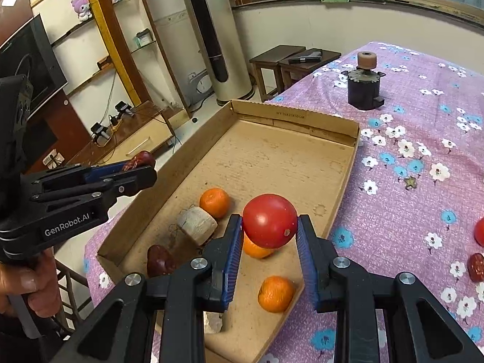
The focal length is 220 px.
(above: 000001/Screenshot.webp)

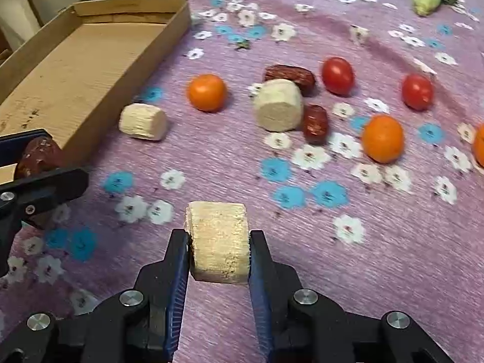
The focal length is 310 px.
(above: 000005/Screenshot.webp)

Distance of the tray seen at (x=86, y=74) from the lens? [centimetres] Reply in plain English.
Approximately 32.5 centimeters.
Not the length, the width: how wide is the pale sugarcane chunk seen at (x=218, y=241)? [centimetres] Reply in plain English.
I'd put it at 2.0 centimeters.
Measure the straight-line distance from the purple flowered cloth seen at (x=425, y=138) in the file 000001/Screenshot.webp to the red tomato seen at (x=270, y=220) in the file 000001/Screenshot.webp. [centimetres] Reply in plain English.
Around 28.1 centimeters, point to point.
